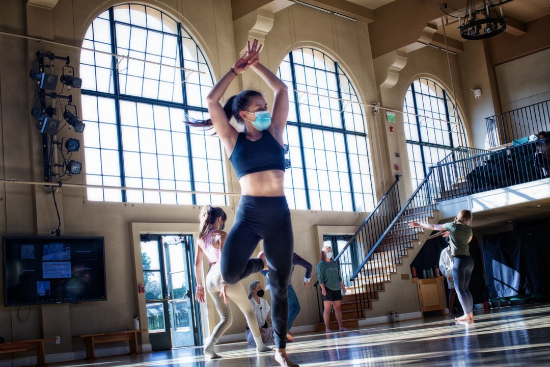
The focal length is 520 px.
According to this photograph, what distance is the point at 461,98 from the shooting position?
15.6m

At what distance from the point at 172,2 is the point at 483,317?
7.42m

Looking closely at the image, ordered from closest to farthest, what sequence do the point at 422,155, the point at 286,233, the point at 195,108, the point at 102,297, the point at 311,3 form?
the point at 286,233
the point at 102,297
the point at 195,108
the point at 311,3
the point at 422,155

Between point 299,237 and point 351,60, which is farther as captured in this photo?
point 351,60

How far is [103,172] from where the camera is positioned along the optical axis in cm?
824

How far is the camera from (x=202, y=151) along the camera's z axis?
31.8 feet

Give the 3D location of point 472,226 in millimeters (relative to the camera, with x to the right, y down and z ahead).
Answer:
(4798, 1031, 12711)

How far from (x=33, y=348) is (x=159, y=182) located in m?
3.28

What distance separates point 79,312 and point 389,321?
565 cm

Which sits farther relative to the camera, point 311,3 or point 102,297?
point 311,3

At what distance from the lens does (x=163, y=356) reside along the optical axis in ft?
19.7

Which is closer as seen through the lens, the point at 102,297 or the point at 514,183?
the point at 102,297

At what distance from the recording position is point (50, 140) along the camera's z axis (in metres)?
7.56

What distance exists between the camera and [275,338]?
105 inches

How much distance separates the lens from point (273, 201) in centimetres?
255

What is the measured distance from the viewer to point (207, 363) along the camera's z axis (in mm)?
3674

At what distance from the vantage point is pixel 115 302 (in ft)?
25.5

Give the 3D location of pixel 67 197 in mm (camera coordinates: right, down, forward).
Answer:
(-3006, 203, 7594)

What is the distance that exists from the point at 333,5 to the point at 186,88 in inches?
173

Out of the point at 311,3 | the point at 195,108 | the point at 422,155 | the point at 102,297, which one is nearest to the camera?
the point at 102,297

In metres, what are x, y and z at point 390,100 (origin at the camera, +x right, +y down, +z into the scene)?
(2.93, -2.11, 13.26)

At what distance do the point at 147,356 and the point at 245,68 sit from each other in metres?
5.05

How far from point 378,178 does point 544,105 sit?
563 centimetres
